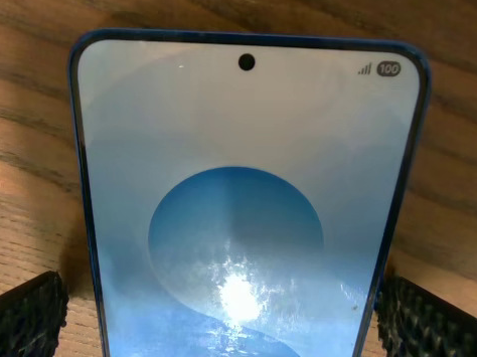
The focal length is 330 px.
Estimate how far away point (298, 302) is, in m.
0.09
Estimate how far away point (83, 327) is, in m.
0.10
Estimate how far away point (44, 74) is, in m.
0.08
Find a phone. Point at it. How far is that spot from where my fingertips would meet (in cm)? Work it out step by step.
Where the fingertips would meet: at (221, 292), depth ≈ 9.5 cm
Phone: at (248, 131), depth ≈ 7.2 cm
Forward = object depth - fingertip depth = 7.2 - 9.5 = -2.3 cm
Right of the fingertips ≈ 0.6 cm
Down from the fingertips ≈ -4.4 cm
Straight-line distance = sqrt(forward^2 + right^2 + down^2) = sqrt((-2.3)^2 + 0.6^2 + (-4.4)^2) = 5.0 cm
